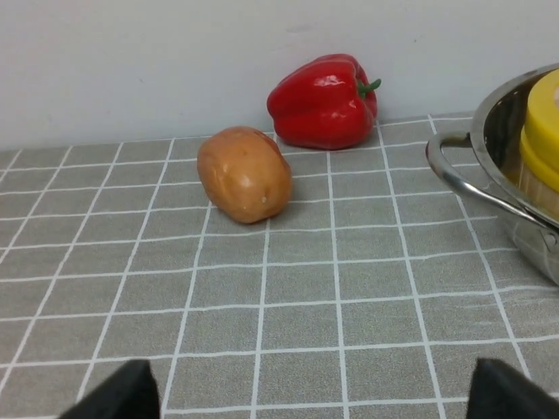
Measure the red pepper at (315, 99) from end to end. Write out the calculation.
Real span: about 9.0 cm
Endpoints: (269, 95), (376, 105)
Span in the image = sqrt((376 - 269)^2 + (105 - 95)^2) = 107 px
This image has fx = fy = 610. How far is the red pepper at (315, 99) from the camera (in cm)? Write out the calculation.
Depth = focal length * real span / span in the image = 610 * 9.0 / 107 = 51.3 cm
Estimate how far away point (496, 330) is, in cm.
33.7
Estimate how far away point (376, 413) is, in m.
0.30
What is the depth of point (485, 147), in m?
0.36
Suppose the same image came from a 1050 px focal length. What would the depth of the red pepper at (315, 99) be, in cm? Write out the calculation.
Depth = focal length * real span / span in the image = 1050 * 9.0 / 107 = 88.3 cm
